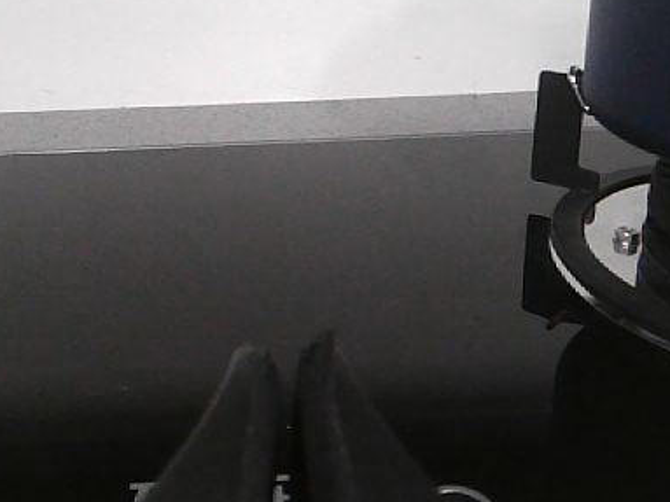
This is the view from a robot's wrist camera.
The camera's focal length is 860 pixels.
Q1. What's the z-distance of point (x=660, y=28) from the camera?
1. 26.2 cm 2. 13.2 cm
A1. 1. 26.2 cm

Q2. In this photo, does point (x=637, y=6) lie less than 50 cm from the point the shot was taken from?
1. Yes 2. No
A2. 1. Yes

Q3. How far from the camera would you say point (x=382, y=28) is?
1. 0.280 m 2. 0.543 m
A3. 2. 0.543 m

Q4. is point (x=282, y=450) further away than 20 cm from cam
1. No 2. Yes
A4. 1. No

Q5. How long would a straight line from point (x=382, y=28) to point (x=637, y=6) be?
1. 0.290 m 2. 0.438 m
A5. 1. 0.290 m

